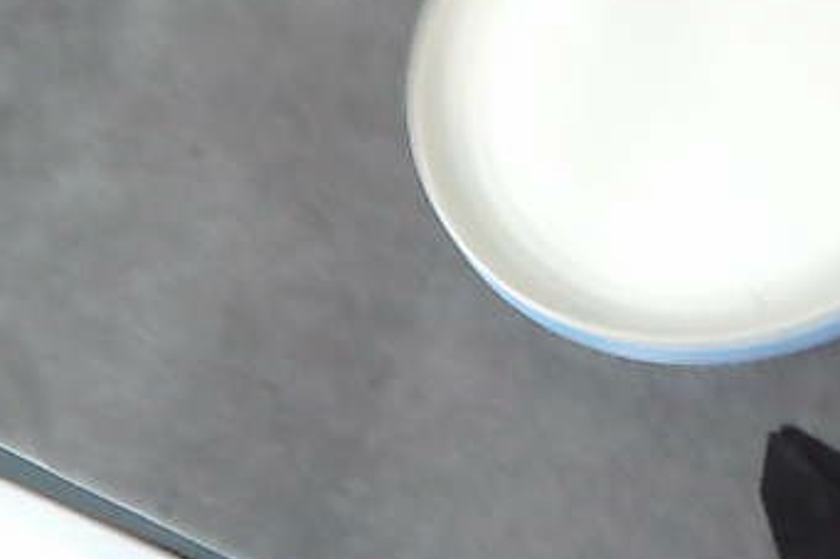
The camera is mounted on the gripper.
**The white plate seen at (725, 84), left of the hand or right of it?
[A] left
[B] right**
[B]

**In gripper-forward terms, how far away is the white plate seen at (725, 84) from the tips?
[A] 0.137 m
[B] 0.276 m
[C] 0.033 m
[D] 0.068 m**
[B]

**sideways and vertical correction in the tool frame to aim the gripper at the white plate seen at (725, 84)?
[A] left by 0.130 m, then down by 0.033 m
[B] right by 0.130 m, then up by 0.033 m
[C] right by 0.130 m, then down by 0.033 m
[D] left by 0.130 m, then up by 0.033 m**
[C]

